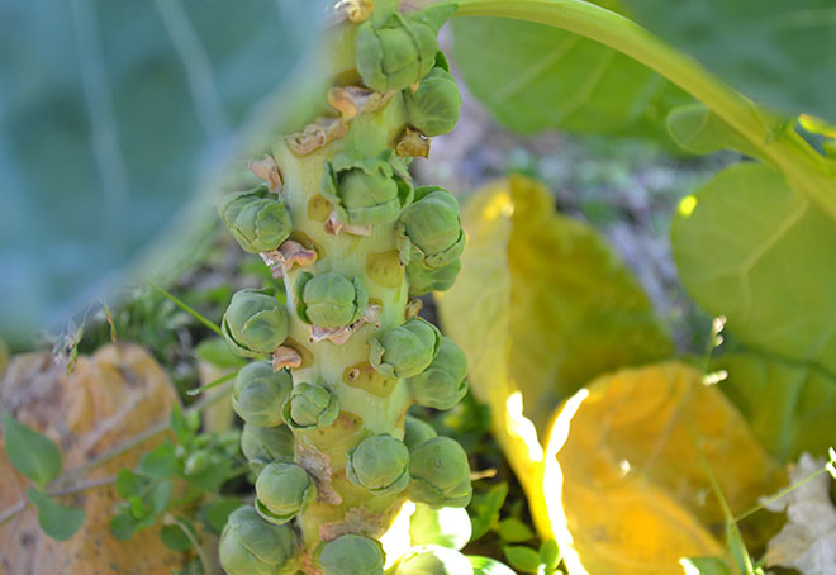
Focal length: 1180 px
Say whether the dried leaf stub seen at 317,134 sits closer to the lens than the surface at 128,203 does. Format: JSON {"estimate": false}
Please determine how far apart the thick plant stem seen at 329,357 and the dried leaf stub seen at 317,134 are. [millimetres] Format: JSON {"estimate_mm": 90}
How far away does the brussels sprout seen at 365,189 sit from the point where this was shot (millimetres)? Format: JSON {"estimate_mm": 416}
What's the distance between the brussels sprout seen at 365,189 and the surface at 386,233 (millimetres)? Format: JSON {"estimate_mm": 38}
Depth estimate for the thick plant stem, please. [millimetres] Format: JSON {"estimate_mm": 460}
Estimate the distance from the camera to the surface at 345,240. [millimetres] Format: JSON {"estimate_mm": 443}
